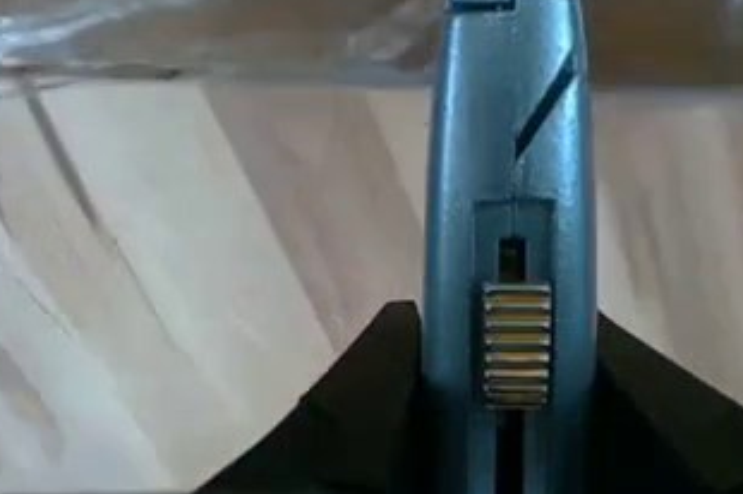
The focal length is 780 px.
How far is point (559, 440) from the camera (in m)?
0.08
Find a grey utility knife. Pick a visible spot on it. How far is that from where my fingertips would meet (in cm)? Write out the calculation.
Where the fingertips would meet: pixel (495, 340), depth ~ 10.9 cm
Grey utility knife: pixel (511, 137), depth ~ 7.9 cm
Forward = object depth - fingertip depth = 7.9 - 10.9 = -3.0 cm
Right of the fingertips ~ -0.1 cm
Down from the fingertips ~ -2.6 cm
Total distance = sqrt(forward**2 + right**2 + down**2) = sqrt((-3.0)**2 + (-0.1)**2 + (-2.6)**2) = 4.0 cm
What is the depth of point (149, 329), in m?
0.26
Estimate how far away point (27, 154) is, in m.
0.23
